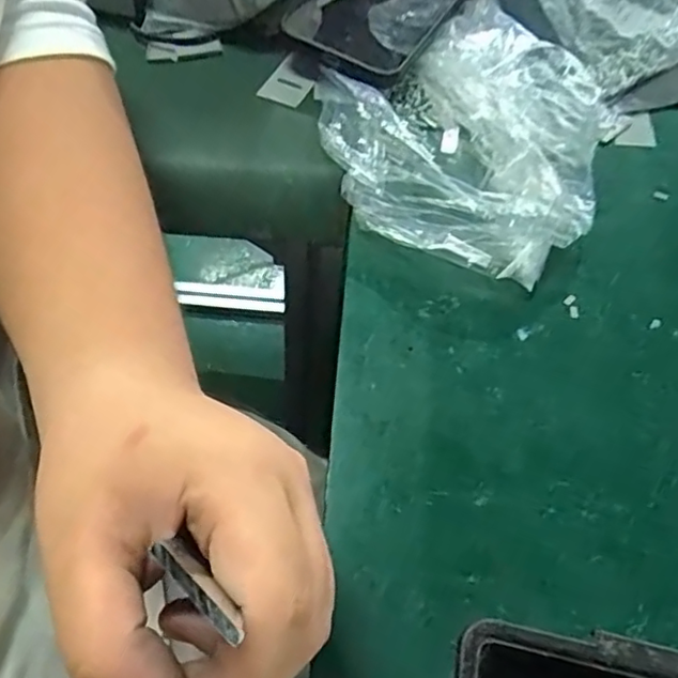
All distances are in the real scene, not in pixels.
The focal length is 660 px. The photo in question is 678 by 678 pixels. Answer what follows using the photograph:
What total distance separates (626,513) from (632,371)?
0.067m

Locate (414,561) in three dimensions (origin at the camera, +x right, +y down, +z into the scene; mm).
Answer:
(29, 89, 262)

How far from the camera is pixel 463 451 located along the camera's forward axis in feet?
0.951

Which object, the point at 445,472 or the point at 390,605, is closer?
the point at 390,605

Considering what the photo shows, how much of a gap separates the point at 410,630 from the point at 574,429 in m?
0.115

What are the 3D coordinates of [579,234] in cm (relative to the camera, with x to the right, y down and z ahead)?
(11.4, -4.9, 33.7)

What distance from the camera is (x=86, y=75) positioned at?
0.927 ft

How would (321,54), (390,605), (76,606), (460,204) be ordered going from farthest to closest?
1. (321,54)
2. (460,204)
3. (390,605)
4. (76,606)

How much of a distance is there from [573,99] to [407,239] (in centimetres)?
10.4

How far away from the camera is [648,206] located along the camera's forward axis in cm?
36.1

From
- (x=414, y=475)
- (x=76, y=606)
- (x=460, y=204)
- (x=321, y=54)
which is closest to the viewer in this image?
(x=76, y=606)

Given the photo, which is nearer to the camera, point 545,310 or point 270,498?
point 270,498

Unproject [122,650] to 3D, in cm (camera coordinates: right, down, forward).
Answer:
(-5.3, 7.6, 15.3)

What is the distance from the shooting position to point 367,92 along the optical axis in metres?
0.349

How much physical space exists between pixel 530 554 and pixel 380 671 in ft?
0.252

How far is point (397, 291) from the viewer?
12.90 inches

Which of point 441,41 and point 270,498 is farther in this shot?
point 441,41

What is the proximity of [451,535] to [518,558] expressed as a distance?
0.027m

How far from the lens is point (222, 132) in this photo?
1.234 ft

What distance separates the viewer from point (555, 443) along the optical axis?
296mm

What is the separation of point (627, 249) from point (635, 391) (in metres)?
0.078

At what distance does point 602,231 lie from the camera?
35.0 cm

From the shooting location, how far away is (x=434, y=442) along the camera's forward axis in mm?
291
